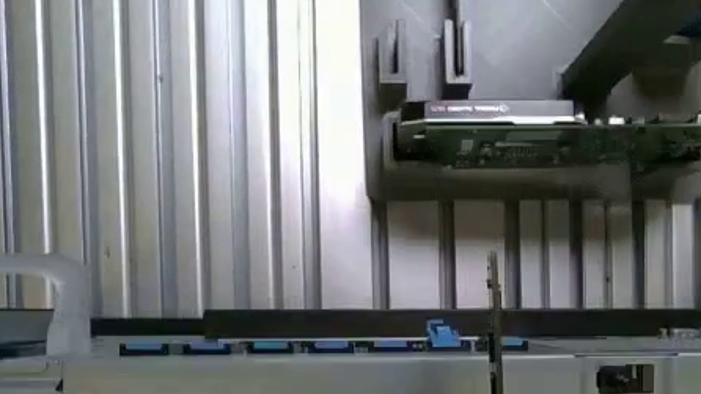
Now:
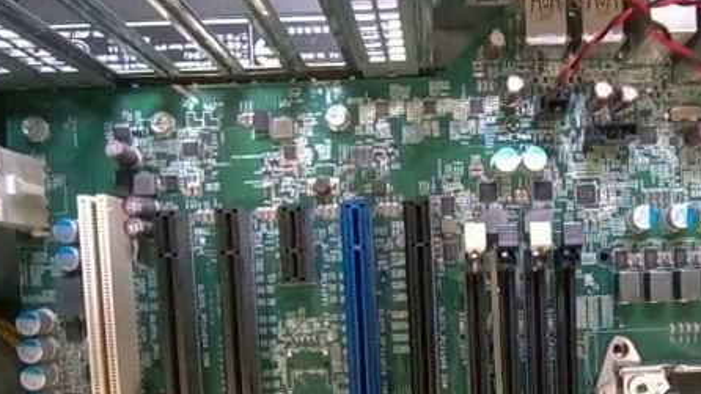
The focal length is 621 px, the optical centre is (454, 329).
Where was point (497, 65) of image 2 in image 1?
hidden
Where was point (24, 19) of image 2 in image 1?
hidden
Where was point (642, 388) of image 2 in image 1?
out of view
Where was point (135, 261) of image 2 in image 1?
out of view
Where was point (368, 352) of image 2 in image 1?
out of view
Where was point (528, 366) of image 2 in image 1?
out of view
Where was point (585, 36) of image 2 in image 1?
hidden
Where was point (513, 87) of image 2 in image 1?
out of view
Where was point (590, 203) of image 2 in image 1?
out of view
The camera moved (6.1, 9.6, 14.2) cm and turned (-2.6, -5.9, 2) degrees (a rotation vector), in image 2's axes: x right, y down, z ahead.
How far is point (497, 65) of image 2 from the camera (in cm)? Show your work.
In image 1: hidden, so can't triangulate
Estimated depth ≈ 20.9 cm
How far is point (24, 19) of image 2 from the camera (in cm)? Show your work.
In image 1: hidden, so can't triangulate
Estimated depth ≈ 15.8 cm
